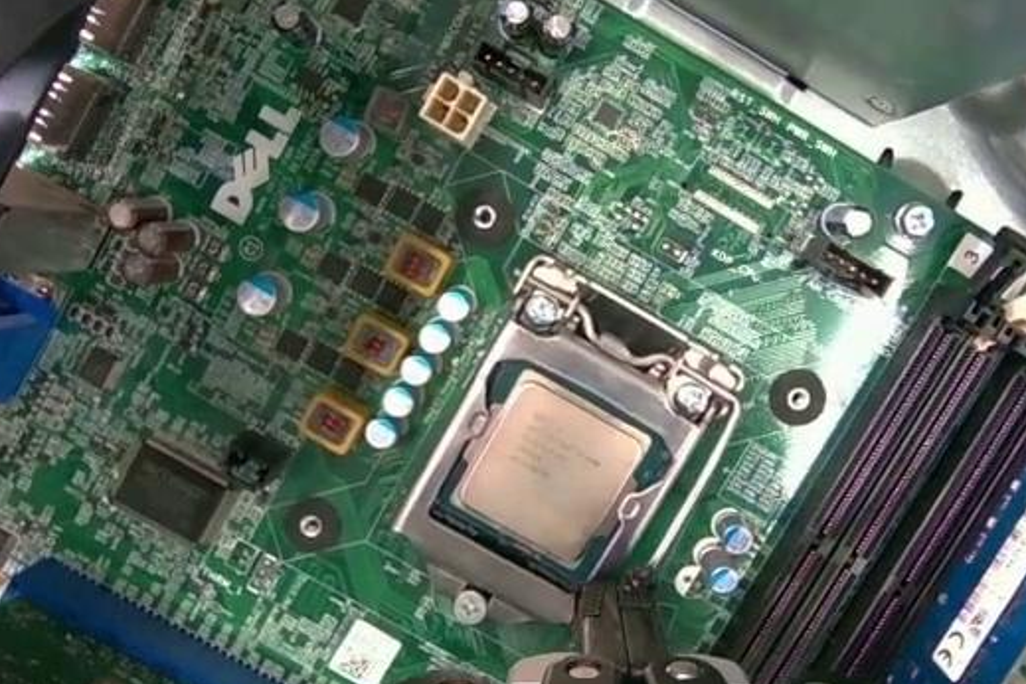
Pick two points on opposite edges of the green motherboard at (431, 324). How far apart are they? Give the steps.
Actual size ~ 15.9 cm
Edge pixels: (242, 662), (610, 7)
Size in the image = sqrt((610 - 242)**2 + (662 - 7)**2) = 751 px
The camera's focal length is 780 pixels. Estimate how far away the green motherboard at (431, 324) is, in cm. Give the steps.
Depth = focal length * actual size / size in the image = 780 * 15.9 / 751 = 16.5 cm
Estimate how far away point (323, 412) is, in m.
0.156
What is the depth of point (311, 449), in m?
0.165
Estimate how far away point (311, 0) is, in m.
0.157
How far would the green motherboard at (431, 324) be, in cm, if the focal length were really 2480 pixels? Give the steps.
Depth = focal length * actual size / size in the image = 2480 * 15.9 / 751 = 52.5 cm
